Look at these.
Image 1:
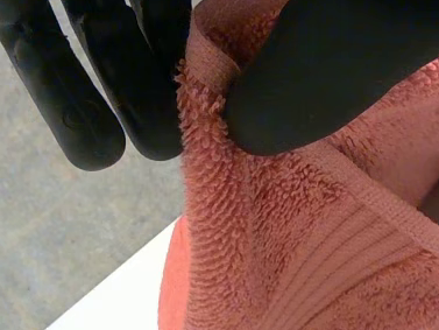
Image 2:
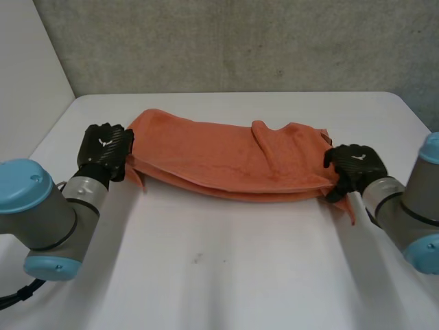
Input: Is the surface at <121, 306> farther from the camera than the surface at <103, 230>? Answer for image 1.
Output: no
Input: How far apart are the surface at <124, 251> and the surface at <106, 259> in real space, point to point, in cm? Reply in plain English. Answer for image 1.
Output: A string stretched from the surface at <124, 251> to the surface at <106, 259> would measure 2.6 centimetres.
